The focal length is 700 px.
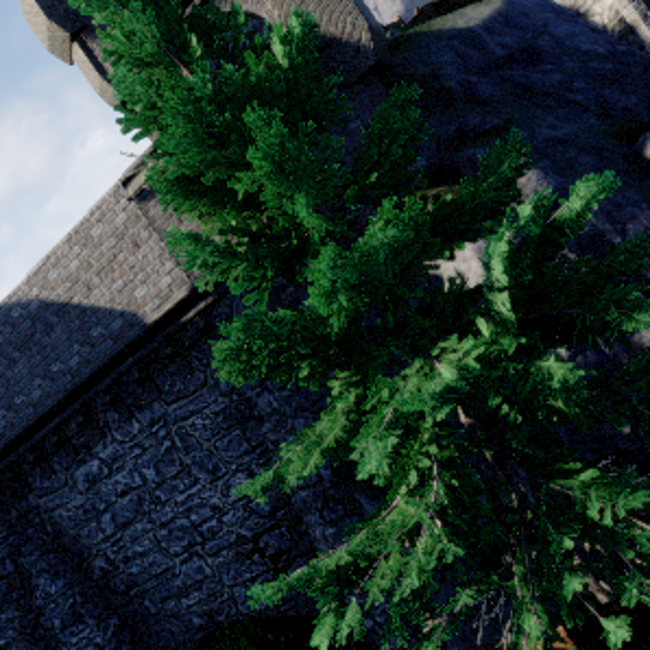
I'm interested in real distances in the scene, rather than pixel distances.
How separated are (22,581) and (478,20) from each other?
54.5 feet

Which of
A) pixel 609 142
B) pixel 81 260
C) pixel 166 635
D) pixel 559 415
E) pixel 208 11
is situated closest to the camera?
pixel 559 415

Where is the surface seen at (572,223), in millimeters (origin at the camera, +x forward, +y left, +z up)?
(6785, -2108, 843)

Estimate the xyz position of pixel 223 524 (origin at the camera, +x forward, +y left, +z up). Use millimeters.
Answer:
(15172, 2331, -4529)

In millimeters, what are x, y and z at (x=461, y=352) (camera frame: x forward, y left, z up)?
(6688, -1183, -290)

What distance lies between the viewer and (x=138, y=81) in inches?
301

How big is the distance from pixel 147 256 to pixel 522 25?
345 inches

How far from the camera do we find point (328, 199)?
760 centimetres

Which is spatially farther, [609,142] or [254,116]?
[609,142]

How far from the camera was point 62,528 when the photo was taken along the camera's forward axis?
54.3 feet

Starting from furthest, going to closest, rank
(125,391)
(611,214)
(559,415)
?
(125,391)
(611,214)
(559,415)

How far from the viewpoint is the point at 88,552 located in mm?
16502

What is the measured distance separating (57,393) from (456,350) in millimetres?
10951

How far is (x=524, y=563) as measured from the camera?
21.3 ft

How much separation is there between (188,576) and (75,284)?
24.0 feet

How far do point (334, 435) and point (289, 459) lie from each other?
0.74m

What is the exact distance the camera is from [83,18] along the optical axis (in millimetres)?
17277

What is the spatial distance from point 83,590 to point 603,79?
51.8ft

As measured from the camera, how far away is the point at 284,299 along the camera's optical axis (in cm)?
1361

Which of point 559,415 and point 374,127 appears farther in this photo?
point 374,127

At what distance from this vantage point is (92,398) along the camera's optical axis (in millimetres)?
14865

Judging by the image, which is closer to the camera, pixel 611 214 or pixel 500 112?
pixel 611 214

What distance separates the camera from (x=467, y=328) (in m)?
6.98
